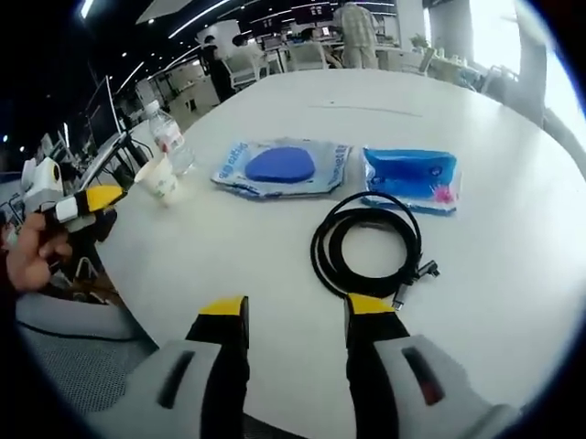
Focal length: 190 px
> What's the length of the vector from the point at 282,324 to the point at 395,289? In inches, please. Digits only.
4.1
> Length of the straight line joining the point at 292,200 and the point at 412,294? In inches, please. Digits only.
6.9
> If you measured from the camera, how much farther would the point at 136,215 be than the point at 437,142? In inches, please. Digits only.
1.9
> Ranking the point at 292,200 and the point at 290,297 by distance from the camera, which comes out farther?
point at 292,200
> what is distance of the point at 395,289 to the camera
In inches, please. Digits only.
5.8
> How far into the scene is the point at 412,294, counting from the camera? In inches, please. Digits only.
5.7
